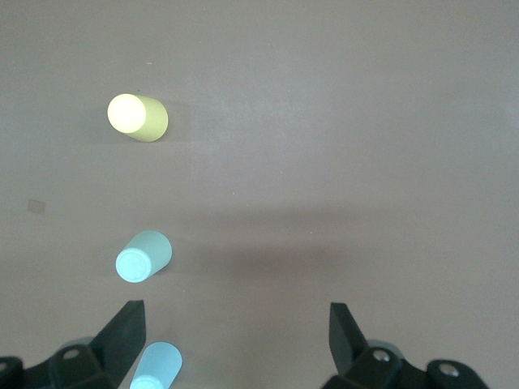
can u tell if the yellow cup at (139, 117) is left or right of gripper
Left.

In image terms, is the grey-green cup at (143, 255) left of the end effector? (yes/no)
Yes.

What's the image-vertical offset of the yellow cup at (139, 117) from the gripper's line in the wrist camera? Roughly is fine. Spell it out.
One hundred thirty-eight millimetres up.

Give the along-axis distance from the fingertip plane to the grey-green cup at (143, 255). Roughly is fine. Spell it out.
Three hundred nineteen millimetres.

